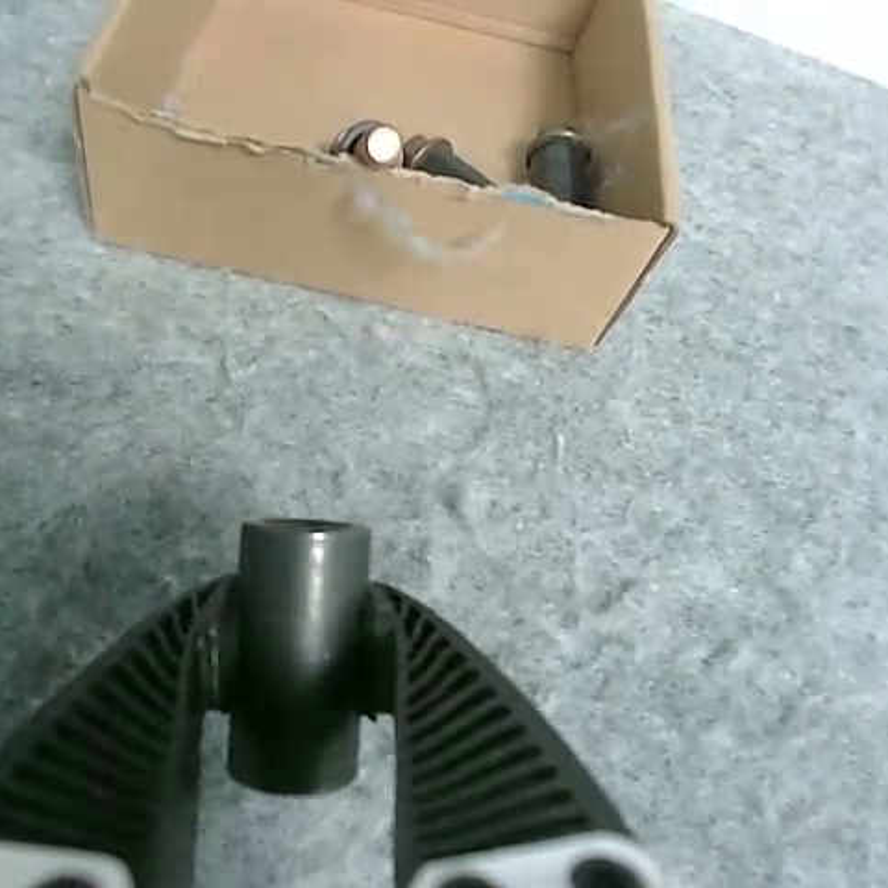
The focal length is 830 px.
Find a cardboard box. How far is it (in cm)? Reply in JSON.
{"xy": [343, 232], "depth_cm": 21.8}
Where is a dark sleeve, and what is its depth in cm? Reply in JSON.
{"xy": [296, 676], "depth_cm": 11.6}
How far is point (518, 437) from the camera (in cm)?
22.5
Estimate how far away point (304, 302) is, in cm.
23.8
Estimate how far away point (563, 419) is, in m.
0.230
